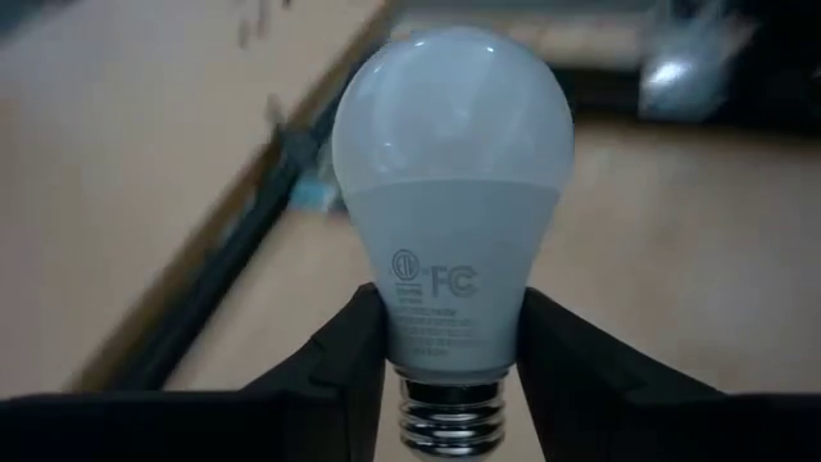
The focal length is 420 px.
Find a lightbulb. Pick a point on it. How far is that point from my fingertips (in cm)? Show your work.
Where the fingertips would meet: at (452, 306), depth ≈ 11.0 cm
Lightbulb: at (452, 141), depth ≈ 7.9 cm
Ahead = object depth − fingertip depth = 7.9 − 11.0 = -3.1 cm
Right of the fingertips ≈ -0.3 cm
Down from the fingertips ≈ -3.7 cm
Total distance = √(ahead² + right² + down²) = √((-3.1)² + (-0.3)² + (-3.7)²) = 4.8 cm
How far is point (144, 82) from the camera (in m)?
0.574
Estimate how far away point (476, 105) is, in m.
0.079
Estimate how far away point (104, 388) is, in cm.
29.1
